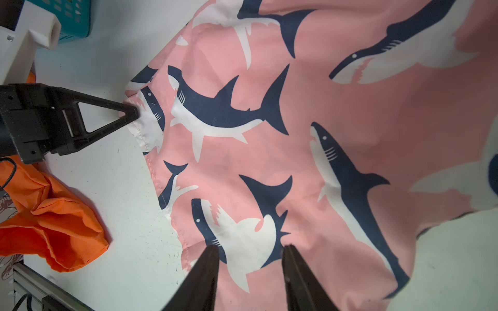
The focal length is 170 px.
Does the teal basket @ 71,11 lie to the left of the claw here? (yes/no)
yes

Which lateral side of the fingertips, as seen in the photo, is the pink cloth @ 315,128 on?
right

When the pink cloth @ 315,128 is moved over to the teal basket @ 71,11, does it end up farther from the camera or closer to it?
farther

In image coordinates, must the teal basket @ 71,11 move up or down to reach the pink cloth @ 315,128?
down

